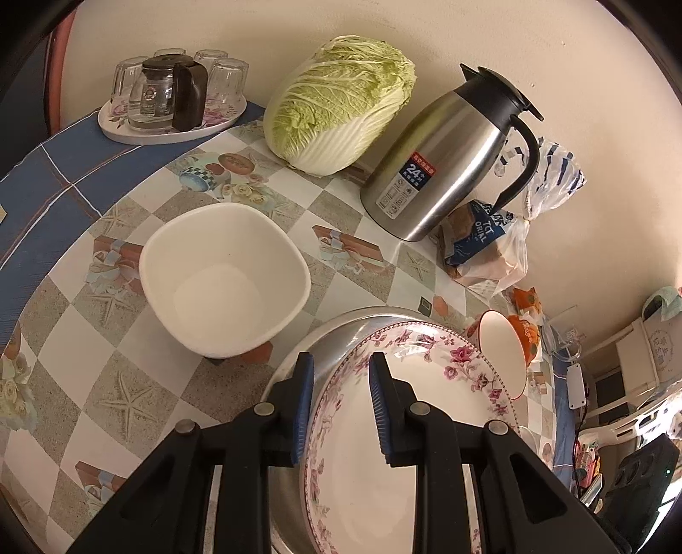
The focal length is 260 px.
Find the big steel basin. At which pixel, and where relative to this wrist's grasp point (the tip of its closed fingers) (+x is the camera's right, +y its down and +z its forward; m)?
(341, 327), offset (0.001, -0.011, 0.047)

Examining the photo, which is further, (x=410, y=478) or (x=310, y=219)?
(x=310, y=219)

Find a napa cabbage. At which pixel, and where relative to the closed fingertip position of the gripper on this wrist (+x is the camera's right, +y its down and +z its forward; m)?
[341, 102], offset (0.001, -0.239, 0.097)

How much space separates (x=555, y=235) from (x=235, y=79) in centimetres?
65.8

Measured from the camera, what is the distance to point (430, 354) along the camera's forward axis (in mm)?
180

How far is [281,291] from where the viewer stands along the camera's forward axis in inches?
7.73

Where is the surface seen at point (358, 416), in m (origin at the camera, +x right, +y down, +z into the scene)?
(0.012, 0.078, 0.153)

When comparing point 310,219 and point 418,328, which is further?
point 310,219

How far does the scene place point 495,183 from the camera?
308mm

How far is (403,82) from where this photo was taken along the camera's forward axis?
0.215 m

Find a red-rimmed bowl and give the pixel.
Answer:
(502, 354)

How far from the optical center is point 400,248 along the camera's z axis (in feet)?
1.171

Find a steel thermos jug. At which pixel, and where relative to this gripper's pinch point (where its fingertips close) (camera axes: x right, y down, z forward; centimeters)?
(447,157), offset (12.8, -19.6, 13.3)

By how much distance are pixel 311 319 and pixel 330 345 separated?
0.244 feet

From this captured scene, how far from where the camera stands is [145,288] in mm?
123

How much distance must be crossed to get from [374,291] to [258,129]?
0.320 metres

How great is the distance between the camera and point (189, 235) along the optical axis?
6.67 inches

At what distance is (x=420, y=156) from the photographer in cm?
27.4

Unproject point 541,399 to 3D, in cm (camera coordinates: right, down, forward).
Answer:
(38.7, 20.5, 36.3)

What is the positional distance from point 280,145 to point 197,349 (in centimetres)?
27.1

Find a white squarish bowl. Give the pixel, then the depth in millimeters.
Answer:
(223, 276), 213 millimeters

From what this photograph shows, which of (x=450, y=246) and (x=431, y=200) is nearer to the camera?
(x=431, y=200)
